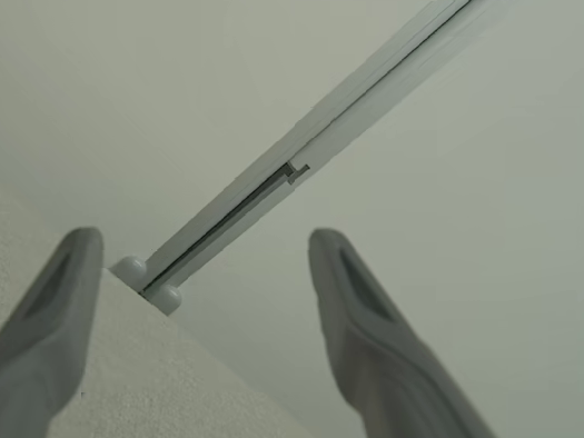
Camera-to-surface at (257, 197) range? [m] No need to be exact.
0.76 metres

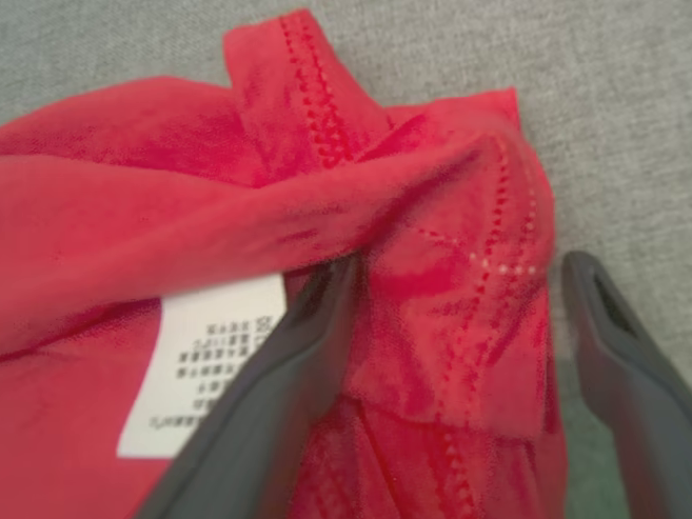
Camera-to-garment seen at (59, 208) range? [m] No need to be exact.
0.12 metres

